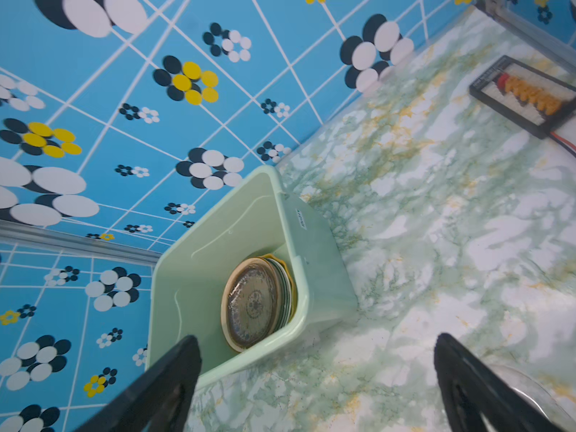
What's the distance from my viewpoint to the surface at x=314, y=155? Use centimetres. The distance between the lens and the surface at x=314, y=155 is 60.6 centimetres.
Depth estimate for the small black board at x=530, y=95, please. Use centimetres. The estimated depth of the small black board at x=530, y=95 from the camera is 31.3 centimetres.
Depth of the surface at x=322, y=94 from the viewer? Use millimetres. Along the camera's viewing axis, the surface at x=322, y=94 is 581 millimetres out.
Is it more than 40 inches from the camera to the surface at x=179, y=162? no
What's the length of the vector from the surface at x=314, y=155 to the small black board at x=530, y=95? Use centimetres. The actual distance between the surface at x=314, y=155 and the small black board at x=530, y=95 is close to 41.0 centimetres.
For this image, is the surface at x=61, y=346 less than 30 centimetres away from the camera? no
